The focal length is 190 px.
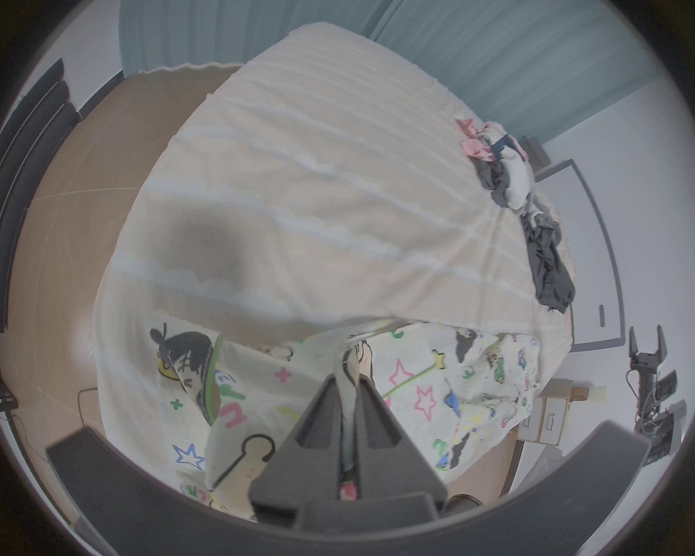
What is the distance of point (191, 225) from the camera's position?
120mm

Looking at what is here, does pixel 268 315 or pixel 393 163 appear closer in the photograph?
pixel 268 315

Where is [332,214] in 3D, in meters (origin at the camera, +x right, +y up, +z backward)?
(-0.015, 0.061, -0.173)

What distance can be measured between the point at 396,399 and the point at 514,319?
36.7cm

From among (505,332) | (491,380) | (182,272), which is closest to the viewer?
(182,272)

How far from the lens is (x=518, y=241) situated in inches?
16.14

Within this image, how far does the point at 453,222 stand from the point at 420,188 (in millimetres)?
75

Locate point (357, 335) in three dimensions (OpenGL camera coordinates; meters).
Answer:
(0.006, -0.038, -0.120)

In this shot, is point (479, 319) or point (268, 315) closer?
point (268, 315)

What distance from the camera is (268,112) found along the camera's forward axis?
174 mm

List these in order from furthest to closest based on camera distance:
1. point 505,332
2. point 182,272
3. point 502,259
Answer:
1. point 502,259
2. point 505,332
3. point 182,272

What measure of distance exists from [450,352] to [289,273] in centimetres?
17.4

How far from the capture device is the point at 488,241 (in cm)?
30.3

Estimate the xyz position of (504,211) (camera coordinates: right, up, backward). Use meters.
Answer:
(0.426, 0.181, -0.402)

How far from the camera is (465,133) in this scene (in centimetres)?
44.9

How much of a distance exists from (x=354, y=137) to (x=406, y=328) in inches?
9.76

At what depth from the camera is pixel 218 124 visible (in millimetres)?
145

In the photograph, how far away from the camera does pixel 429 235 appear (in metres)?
0.227

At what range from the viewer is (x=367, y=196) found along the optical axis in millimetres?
200

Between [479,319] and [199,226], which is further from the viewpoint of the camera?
[479,319]

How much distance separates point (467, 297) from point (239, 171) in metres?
0.306

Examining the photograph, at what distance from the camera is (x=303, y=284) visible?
0.481ft

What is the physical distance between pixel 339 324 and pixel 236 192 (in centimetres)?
14.5
